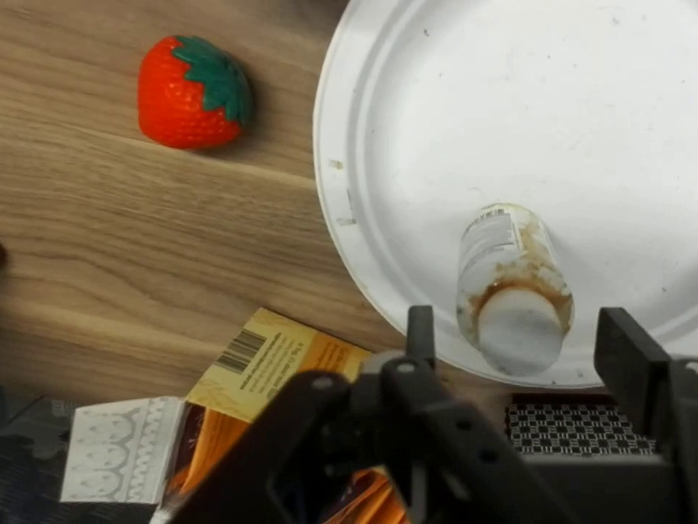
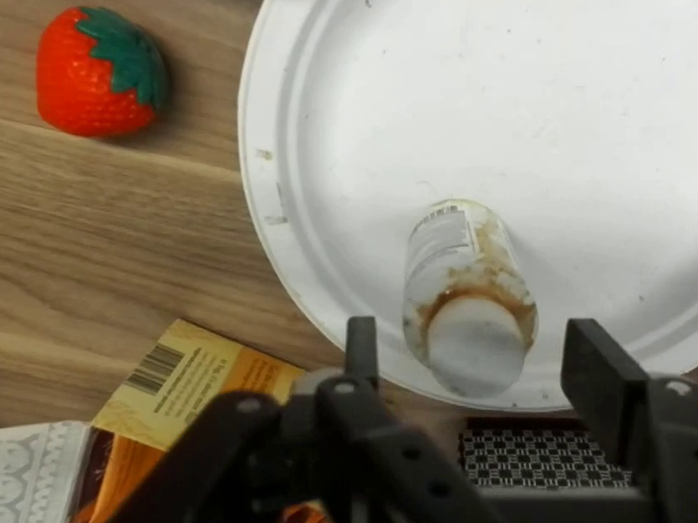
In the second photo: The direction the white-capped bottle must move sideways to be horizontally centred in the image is left.
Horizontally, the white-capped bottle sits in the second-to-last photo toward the right.
